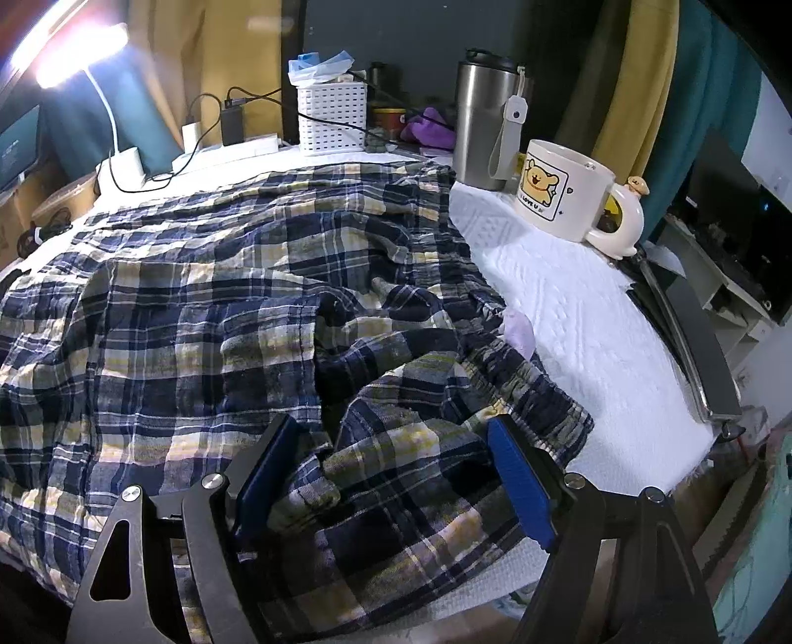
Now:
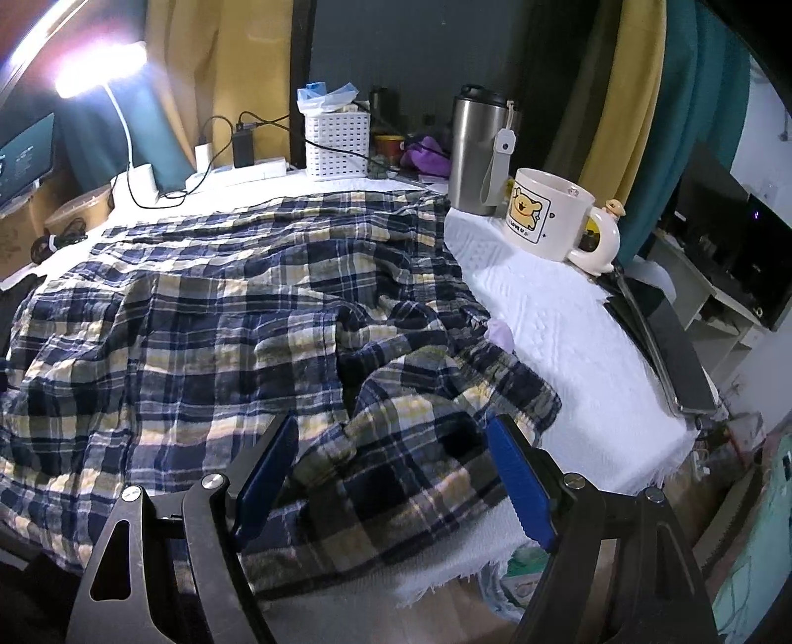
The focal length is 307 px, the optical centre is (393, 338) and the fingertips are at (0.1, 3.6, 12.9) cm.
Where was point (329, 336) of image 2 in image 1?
[306, 336]
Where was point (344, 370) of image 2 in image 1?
[325, 379]
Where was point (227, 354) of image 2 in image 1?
[188, 355]
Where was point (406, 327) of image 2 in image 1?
[403, 318]
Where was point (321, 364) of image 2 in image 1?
[296, 372]
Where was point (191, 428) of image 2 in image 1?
[150, 445]
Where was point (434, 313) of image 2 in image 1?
[438, 301]
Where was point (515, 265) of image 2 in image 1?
[529, 244]
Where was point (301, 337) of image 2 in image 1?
[273, 337]
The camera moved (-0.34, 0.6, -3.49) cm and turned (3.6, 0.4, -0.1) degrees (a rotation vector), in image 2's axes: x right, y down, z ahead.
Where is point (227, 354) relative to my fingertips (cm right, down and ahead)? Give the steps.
Match in image 1: (188, 355)
Lens distortion: too large to triangulate
Estimated depth ≈ 15.5 cm
Right of the camera ≈ -9.4 cm
Down from the camera ≈ 0.9 cm
Offset = (right, down, depth) − fingertips = (-9.4, 0.9, 15.5) − (0.1, 3.6, 12.9) = (-9.5, -2.7, 2.6) cm
Between the fingers? no
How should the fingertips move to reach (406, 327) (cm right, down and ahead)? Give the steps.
Match in image 1: (403, 318)
Lens distortion: small
Corrected for the turn = (403, 318) rotated by (-3.6, -0.4, 0.1) degrees = (401, 337)
Parallax in y = 337 − 327 = 10 px
Pixels from centre = 337 − 338 = -1 px
Depth = (focal length × move down − pixels from centre × move ahead) / parallax = (307 × 0.6 − (-1) × (-3.49)) / 10 = (184.2 − 3.49) / 10 = 180.71 / 10 = 18.1 cm
Right of the camera = (x − centre x) × depth / focal length = (406 − 393) × 18.1 / 307 = 0.8 cm
Down from the camera = (y − centre y) × depth / focal length = (327 − 338) × 18.1 / 307 = -0.6 cm
Offset = (right, down, depth) − fingertips = (0.8, -0.6, 18.1) − (0.1, 3.6, 12.9) = (0.7, -4.2, 5.2) cm
Between the fingers? no
